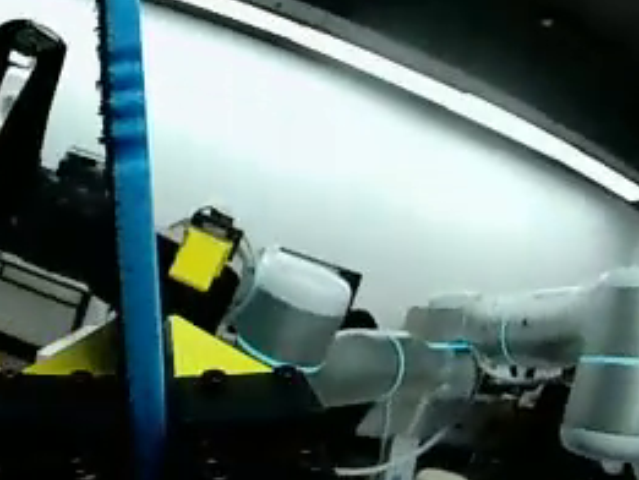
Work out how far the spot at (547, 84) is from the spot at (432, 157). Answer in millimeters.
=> 1105
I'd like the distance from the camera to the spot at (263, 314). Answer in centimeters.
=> 52.3
